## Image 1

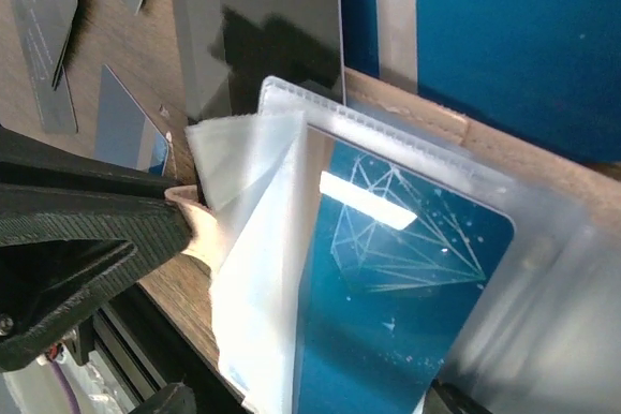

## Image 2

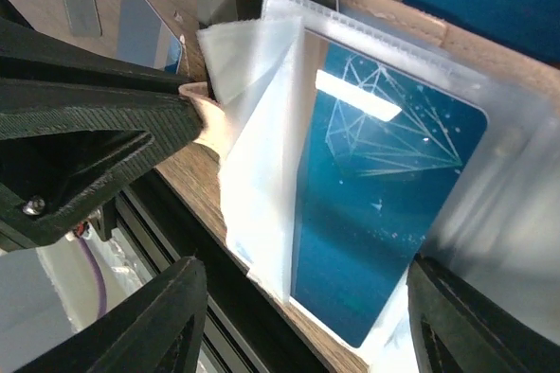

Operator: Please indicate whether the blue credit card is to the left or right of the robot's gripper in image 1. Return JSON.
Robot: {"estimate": "right"}
